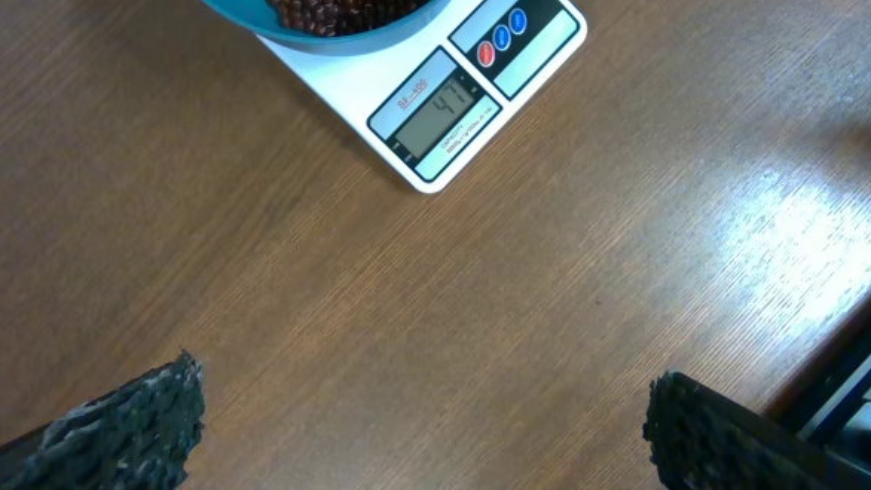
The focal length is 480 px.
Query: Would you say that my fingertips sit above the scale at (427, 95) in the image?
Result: no
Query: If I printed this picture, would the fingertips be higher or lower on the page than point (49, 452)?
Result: higher
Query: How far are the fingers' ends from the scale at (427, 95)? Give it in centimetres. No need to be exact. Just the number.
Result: 23
